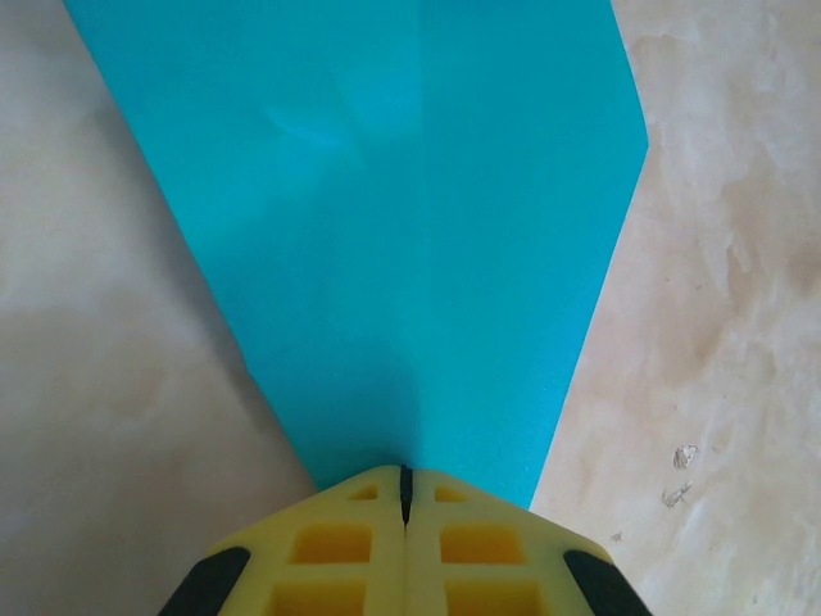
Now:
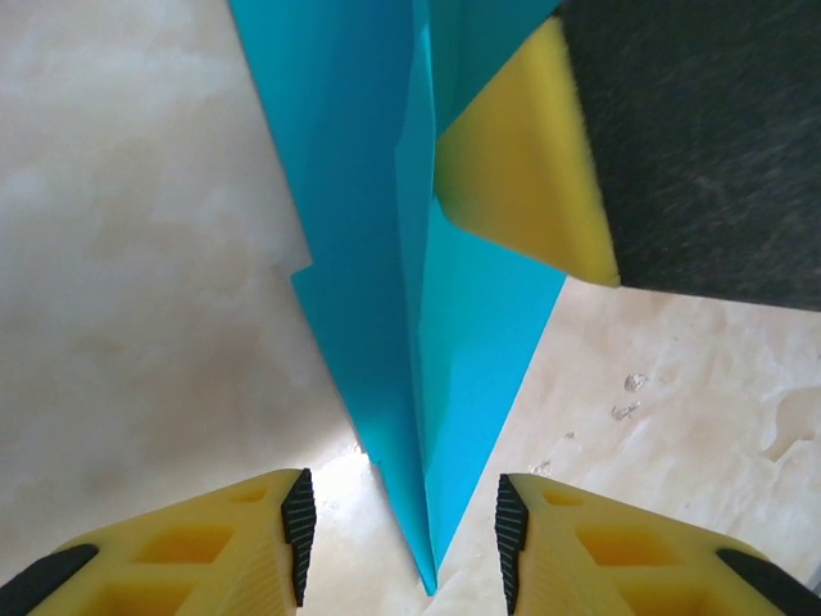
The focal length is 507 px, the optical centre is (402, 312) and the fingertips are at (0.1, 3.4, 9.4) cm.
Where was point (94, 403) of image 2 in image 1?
out of view
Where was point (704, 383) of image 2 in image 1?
[760, 444]
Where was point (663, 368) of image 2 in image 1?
[715, 434]
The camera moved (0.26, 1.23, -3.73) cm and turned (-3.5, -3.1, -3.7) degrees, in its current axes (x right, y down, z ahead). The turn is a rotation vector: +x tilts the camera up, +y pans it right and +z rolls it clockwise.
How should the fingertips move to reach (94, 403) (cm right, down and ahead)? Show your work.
Match in image 1: out of view, so can't triangulate
Estimated depth ≈ 10.7 cm
Right of the camera = (x − centre x) × depth / focal length = (94 − 402) × 10.7 / 507 = -6.5 cm
Down from the camera = (y − centre y) × depth / focal length = (403 − 312) × 10.7 / 507 = 1.9 cm
Offset = (right, down, depth) − fingertips = (-6.5, 1.9, 10.7) − (0.1, 3.4, 9.4) = (-6.6, -1.5, 1.3) cm
Between the fingers? no
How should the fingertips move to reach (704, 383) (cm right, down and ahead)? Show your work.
Match in image 1: (760, 444)
Lens distortion: small
Without the rotation = (760, 444) rotated by (3.5, 3.1, 3.7) degrees = (788, 440)
Disparity in x = 788 − 704 = 84 px
Pixels from centre = 788 − 402 = 386 px
Depth = (focal length × move right − pixels from centre × move ahead) / disparity = (507 × 0.26 − 386 × (-3.73)) / 84 = (131.82 − (-1439.78)) / 84 = 1571.6 / 84 = 18.7 cm
Right of the camera ≈ 11.3 cm
Down from the camera ≈ 2.6 cm
Offset = (right, down, depth) − fingertips = (11.3, 2.6, 18.7) − (0.1, 3.4, 9.4) = (11.2, -0.8, 9.3) cm
Between the fingers? no
